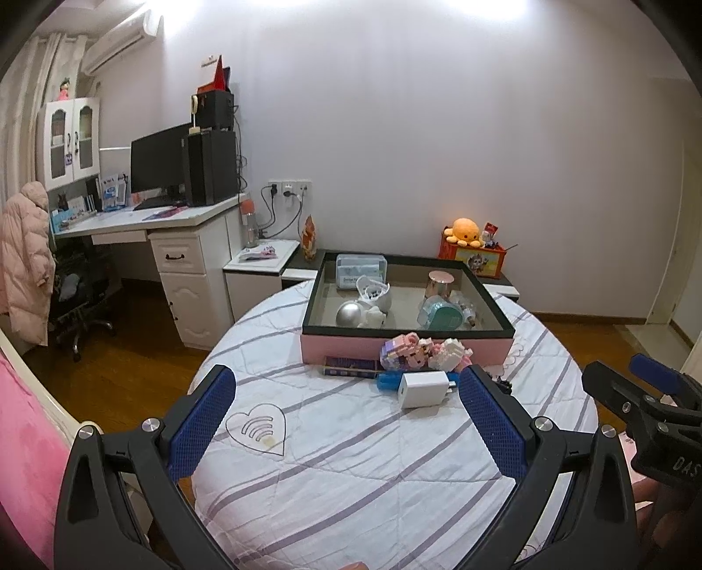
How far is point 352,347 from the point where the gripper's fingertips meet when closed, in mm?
194

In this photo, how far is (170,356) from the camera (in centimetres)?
124.5

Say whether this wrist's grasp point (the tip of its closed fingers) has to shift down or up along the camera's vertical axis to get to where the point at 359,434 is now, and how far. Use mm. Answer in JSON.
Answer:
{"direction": "down", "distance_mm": 111}

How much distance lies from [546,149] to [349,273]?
1560 millimetres

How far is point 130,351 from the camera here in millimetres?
1220

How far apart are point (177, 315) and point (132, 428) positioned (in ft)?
2.094

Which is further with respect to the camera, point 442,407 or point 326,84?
point 326,84

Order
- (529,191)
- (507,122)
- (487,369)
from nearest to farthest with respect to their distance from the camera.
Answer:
1. (487,369)
2. (507,122)
3. (529,191)

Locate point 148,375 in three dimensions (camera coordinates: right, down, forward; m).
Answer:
(-1.038, 0.454, 1.098)

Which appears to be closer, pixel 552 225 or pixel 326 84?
pixel 326 84

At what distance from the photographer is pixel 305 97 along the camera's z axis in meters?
1.150

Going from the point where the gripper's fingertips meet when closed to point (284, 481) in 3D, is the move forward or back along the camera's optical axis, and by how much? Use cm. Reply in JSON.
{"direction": "forward", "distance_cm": 6.1}

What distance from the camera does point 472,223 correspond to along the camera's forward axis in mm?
1220

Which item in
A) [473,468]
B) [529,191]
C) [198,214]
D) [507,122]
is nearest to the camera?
[473,468]

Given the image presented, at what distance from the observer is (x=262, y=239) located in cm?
152.6

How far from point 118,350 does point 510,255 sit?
2515 millimetres

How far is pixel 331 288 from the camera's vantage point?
500 millimetres

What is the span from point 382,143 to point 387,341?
1.254m

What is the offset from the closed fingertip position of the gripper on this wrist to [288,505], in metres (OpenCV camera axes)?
(-0.048, 0.149, 0.041)

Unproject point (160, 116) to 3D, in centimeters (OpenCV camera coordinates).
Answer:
(-121.0, -113.7, 118.9)

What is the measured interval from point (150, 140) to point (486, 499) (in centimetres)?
194.5

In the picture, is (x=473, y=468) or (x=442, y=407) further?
(x=442, y=407)

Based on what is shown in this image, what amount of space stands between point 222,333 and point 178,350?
34.5 cm

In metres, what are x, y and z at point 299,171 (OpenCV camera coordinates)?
(-0.246, -0.637, 1.353)

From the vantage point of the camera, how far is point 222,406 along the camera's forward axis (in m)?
0.091

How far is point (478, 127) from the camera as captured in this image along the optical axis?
1135mm

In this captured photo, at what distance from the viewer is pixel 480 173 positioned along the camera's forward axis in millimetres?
1258
